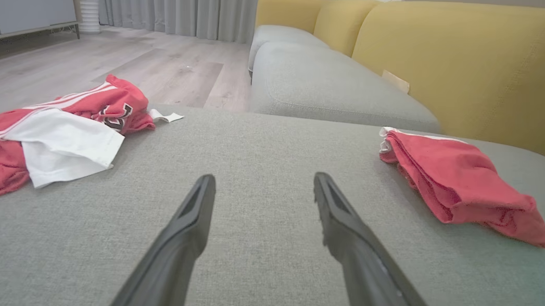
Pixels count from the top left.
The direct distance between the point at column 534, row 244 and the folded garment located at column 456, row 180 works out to 4.6 inches.
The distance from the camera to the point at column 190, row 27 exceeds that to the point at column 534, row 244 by 127.7 inches.
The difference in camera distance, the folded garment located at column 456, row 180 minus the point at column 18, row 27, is -57.0 inches.
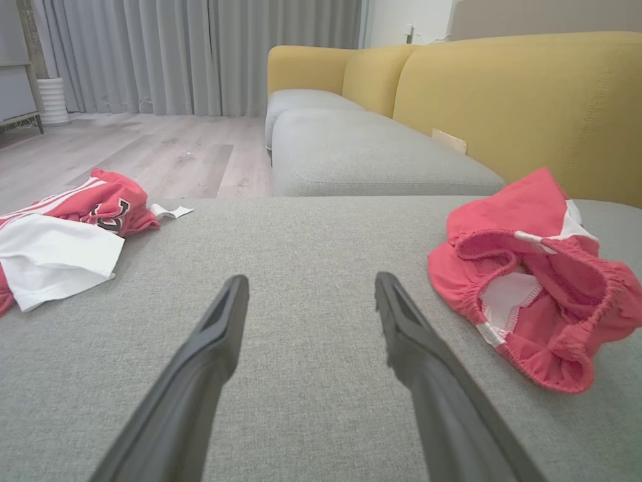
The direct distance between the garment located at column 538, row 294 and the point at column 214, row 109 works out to 154.3 inches.
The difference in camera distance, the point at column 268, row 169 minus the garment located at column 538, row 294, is 67.6 inches.
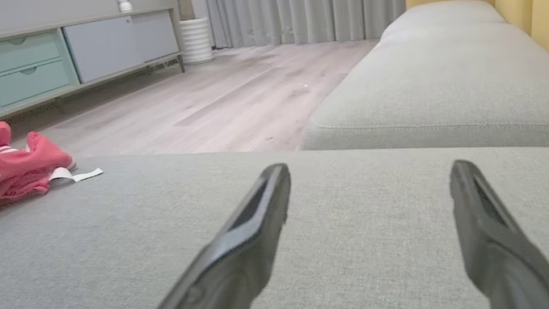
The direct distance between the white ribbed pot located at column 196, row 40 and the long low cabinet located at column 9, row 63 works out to 64.8 inches.
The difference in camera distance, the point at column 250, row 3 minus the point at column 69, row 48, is 66.5 inches.
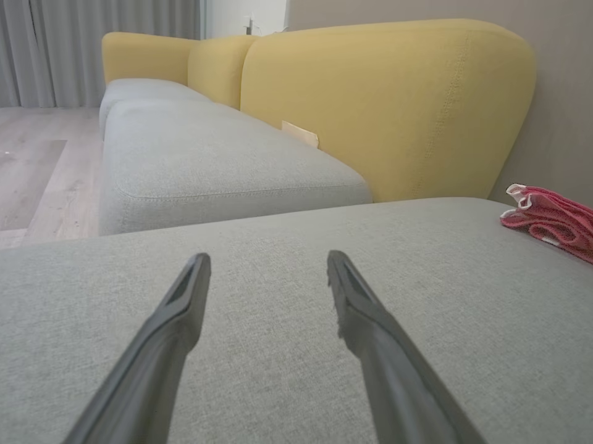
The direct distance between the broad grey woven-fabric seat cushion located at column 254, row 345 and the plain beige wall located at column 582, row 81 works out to 34.4 inches.
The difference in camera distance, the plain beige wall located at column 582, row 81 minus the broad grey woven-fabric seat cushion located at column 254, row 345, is 19.1 inches.
